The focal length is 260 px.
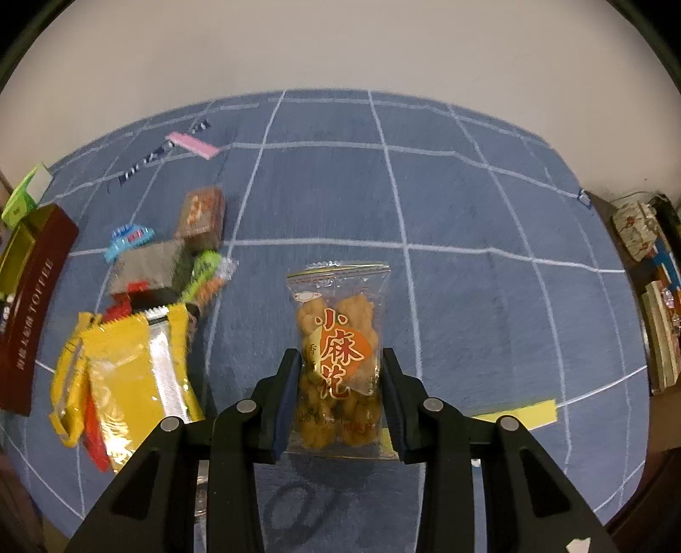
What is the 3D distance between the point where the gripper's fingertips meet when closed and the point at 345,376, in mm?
27

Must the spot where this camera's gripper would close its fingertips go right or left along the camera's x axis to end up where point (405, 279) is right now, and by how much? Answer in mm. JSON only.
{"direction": "right", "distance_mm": 42}

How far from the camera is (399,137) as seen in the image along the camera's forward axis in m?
0.248

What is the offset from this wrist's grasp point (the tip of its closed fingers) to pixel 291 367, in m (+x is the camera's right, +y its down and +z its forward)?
(-0.020, -0.005, -0.030)

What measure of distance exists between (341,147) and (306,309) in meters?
0.186

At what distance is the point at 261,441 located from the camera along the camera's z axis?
65 millimetres

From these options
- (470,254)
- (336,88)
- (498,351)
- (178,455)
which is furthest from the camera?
(336,88)

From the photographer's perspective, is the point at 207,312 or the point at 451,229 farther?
the point at 451,229

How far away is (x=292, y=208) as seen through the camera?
194mm

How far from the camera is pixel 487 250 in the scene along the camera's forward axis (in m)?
0.184

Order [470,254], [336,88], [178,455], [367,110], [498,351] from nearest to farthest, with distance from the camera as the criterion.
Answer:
[178,455] < [498,351] < [470,254] < [367,110] < [336,88]

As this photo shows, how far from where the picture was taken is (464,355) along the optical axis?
0.147 metres

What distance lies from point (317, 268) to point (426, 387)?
9.1cm

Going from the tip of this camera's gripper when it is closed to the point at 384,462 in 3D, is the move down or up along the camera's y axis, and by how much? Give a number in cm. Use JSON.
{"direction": "down", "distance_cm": 5.7}

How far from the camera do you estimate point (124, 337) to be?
105 mm

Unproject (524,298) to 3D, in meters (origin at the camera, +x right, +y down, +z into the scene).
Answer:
(0.143, 0.008, 0.167)

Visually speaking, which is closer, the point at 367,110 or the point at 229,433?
the point at 229,433

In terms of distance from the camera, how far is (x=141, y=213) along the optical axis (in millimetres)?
192

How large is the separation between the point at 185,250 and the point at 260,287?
5.9 cm

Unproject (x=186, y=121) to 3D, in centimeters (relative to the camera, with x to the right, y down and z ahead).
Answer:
(-22.0, -23.9, 27.2)

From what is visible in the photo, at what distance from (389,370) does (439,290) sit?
0.296 ft

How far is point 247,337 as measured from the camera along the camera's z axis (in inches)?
5.82

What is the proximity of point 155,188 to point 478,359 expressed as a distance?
1.050ft

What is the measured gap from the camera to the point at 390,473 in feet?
0.377

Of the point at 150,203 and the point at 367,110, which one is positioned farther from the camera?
the point at 367,110

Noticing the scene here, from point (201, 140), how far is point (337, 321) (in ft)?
0.928

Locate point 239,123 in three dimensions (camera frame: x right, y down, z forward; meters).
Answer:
(-0.123, -0.203, 0.258)
